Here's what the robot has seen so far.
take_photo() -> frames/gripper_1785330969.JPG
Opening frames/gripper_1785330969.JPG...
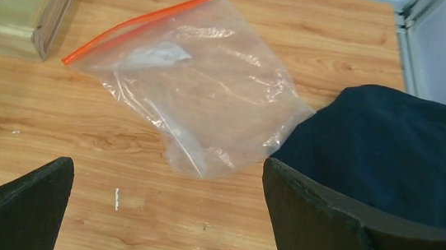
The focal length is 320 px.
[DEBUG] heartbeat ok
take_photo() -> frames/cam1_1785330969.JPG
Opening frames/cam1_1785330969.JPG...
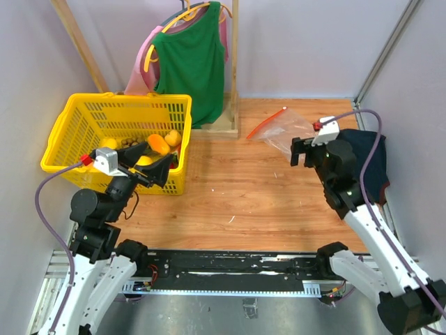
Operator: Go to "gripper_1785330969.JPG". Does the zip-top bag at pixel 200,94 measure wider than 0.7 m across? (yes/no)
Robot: No.
